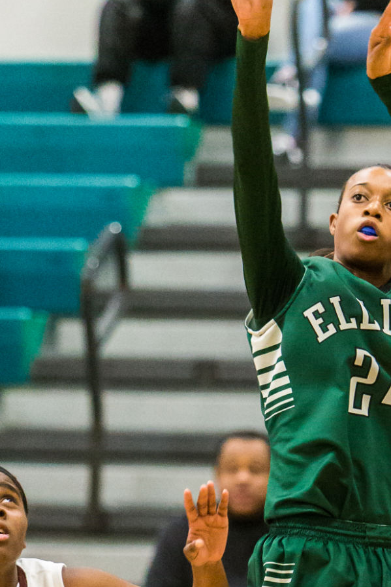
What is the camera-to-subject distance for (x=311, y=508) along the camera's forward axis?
616 centimetres

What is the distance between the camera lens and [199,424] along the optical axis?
12.7 metres

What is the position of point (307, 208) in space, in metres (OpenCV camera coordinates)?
(0.43, -0.33, 13.73)

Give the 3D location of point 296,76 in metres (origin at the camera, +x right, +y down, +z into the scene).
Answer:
(0.40, -0.85, 14.00)

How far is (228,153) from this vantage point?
49.4 feet

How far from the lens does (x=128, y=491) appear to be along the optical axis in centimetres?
1221

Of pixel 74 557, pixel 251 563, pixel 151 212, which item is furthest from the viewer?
pixel 151 212

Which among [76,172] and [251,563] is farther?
[76,172]

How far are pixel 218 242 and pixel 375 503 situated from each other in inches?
312

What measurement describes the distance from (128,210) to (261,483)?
13.6 feet

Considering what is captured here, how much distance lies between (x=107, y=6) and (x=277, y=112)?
1024 millimetres

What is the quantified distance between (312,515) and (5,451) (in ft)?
21.0

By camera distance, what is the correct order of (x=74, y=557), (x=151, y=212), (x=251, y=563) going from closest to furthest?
1. (x=251, y=563)
2. (x=74, y=557)
3. (x=151, y=212)

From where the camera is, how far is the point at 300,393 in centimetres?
630

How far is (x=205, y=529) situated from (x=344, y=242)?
59 centimetres

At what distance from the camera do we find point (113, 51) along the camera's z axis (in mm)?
14789

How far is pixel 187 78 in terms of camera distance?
14.7 metres

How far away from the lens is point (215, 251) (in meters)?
14.1

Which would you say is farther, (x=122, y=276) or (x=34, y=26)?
(x=34, y=26)

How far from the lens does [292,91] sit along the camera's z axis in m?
14.6

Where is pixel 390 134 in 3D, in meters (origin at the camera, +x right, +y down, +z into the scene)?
(0.81, -0.66, 14.78)

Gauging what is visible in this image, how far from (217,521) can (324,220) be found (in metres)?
7.57
